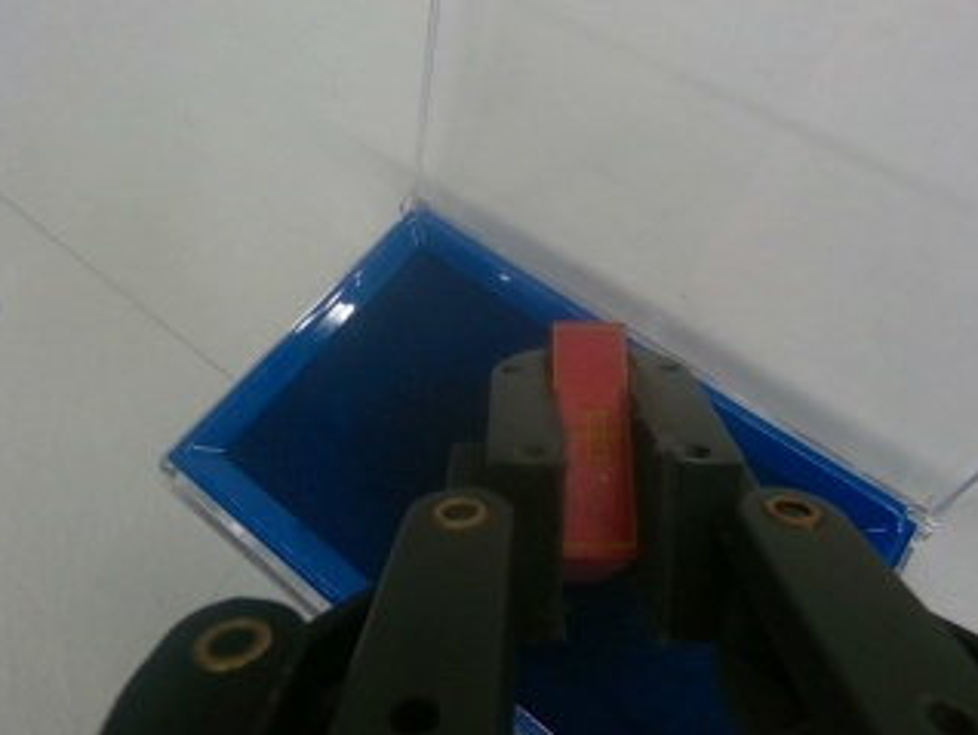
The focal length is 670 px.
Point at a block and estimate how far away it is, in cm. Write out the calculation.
Position in the image: (598, 441)
Endpoints: (588, 323), (602, 575)
Size in the image = √((602 - 588)² + (575 - 323)²) = 252 px
Physical size ≈ 3.7 cm
Depth = focal length × physical size / size in the image = 670 × 3.7 / 252 = 9.8 cm
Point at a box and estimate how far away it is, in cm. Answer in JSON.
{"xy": [339, 447], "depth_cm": 14.3}
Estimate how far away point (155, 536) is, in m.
0.15
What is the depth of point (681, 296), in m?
0.17
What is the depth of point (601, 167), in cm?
19.3
